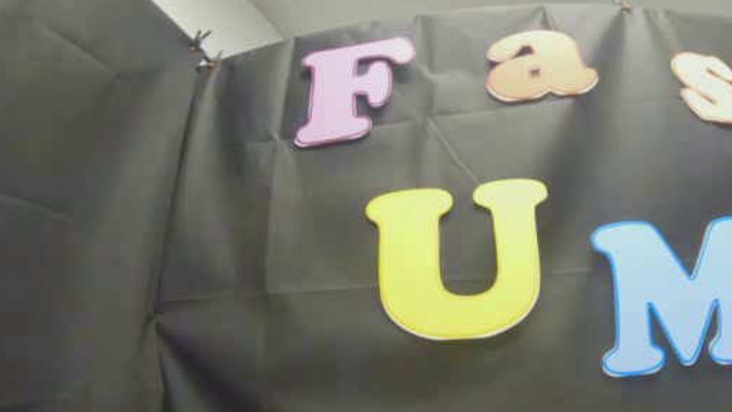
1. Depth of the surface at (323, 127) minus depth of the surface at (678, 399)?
Roughly 49.3 cm
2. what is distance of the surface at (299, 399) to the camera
Roughly 80.6 cm
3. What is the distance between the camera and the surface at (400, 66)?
Roughly 113.9 cm
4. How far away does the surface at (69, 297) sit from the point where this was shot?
Roughly 75.2 cm
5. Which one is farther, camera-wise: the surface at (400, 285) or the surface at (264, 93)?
The surface at (264, 93)
